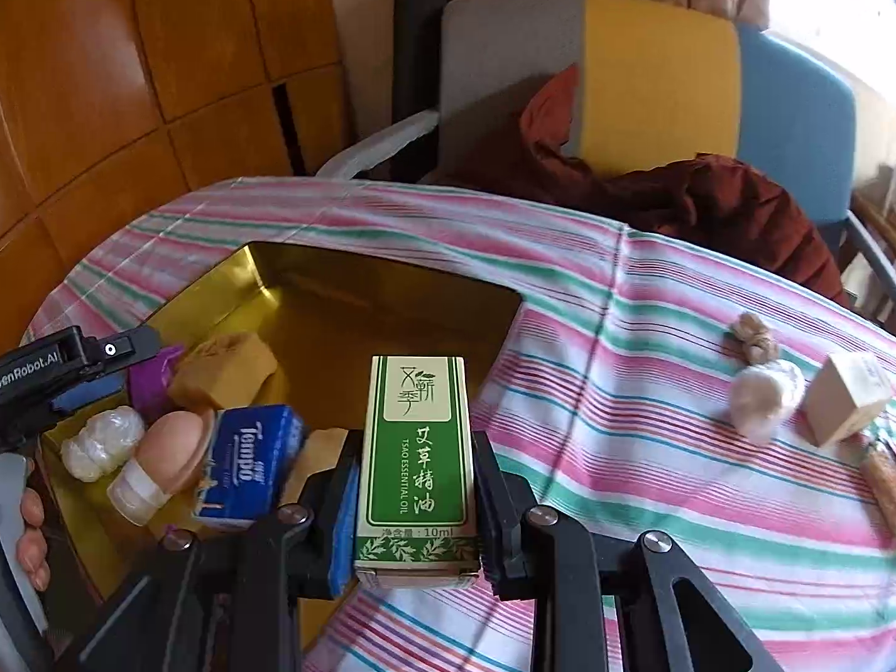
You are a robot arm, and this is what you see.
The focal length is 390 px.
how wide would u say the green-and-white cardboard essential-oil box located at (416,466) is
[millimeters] About 29 millimeters across.
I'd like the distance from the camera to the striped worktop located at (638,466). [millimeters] The camera is 186 millimeters from the striped worktop located at (638,466).
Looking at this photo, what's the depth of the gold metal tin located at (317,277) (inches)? Roughly 13.1 inches from the viewpoint.
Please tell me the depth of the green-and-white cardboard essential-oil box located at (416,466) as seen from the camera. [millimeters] It's roughly 98 millimeters from the lens.
